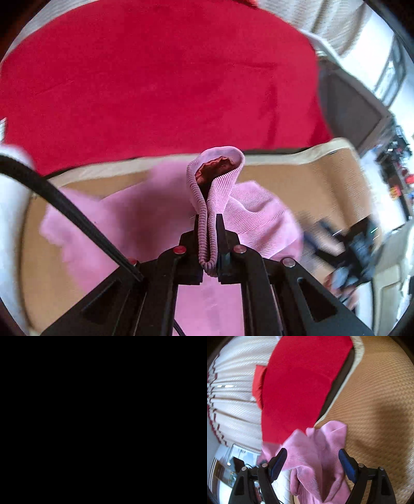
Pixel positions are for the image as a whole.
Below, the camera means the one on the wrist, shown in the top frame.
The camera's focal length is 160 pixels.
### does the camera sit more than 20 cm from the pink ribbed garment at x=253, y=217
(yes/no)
yes

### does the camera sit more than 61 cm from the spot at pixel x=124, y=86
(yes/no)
no

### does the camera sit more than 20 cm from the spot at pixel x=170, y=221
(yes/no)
yes

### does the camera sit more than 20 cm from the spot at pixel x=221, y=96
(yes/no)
yes

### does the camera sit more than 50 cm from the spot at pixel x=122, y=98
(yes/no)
no

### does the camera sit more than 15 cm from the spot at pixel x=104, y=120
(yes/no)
yes

